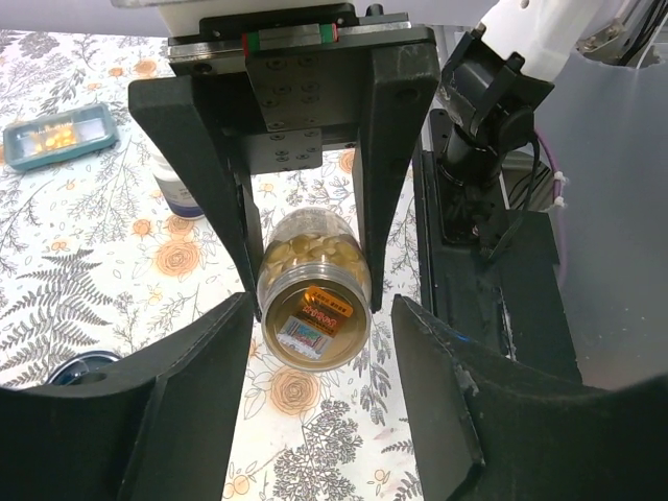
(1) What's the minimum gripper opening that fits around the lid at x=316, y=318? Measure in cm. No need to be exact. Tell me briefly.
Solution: The lid at x=316, y=318 is approximately 4 centimetres in width.
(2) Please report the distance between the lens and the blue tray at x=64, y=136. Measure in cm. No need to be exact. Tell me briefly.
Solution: The blue tray at x=64, y=136 appears at a camera distance of 46 centimetres.
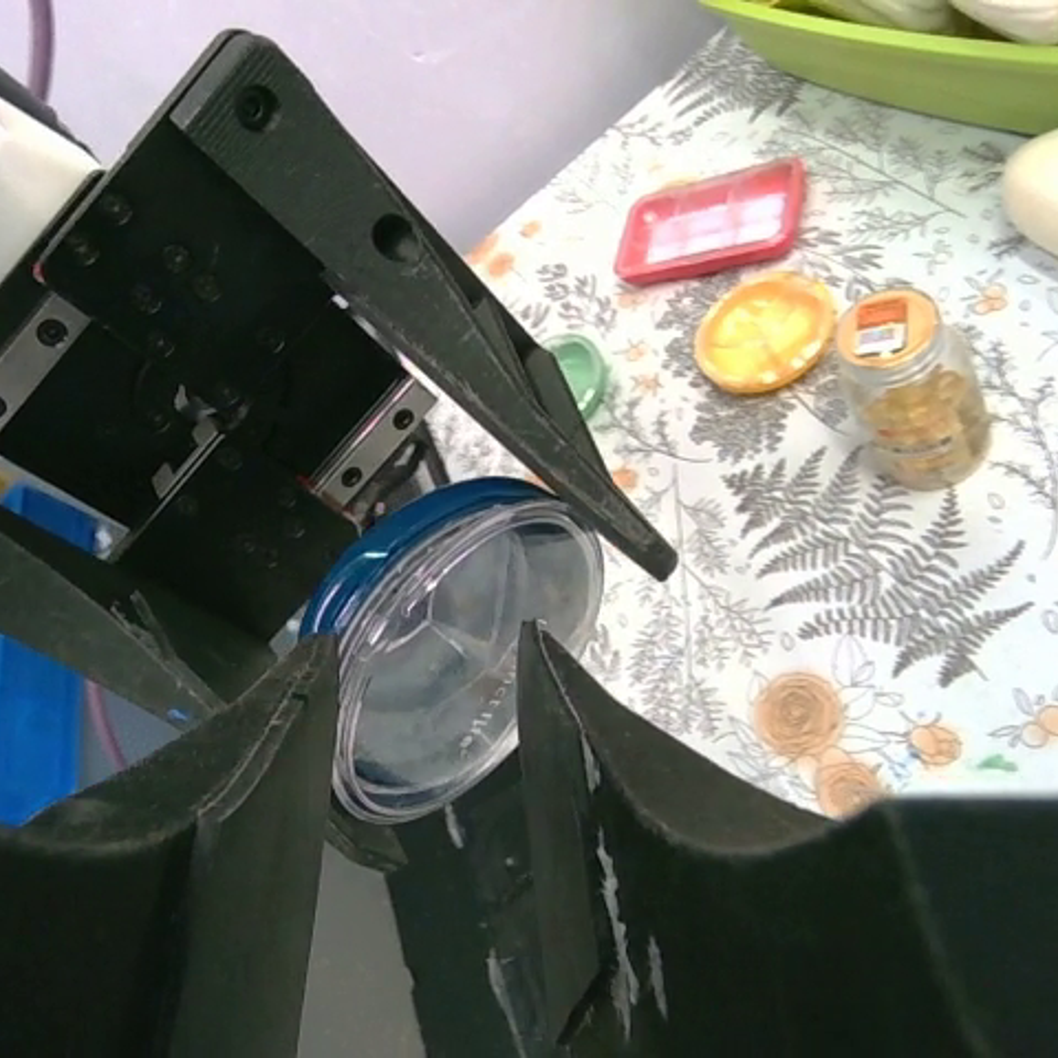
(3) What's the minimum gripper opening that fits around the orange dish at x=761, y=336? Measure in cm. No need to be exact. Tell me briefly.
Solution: The orange dish at x=761, y=336 is approximately 8 centimetres in width.
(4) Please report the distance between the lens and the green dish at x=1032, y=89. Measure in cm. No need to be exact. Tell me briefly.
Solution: The green dish at x=1032, y=89 appears at a camera distance of 39 centimetres.
